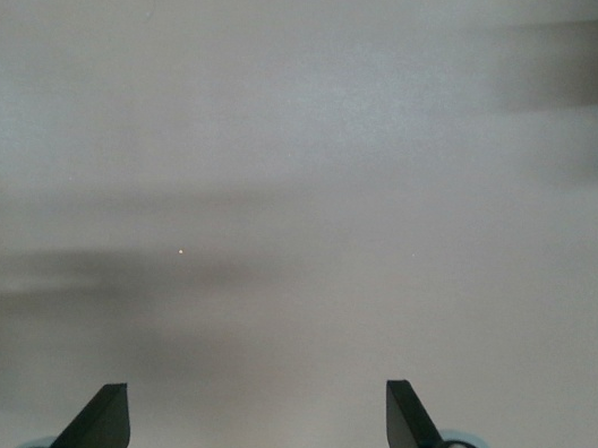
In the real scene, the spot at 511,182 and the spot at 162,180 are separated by 457 mm, point to point.
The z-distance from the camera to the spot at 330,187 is 576 mm.
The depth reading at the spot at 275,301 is 603 mm.
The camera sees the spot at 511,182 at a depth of 578 mm.
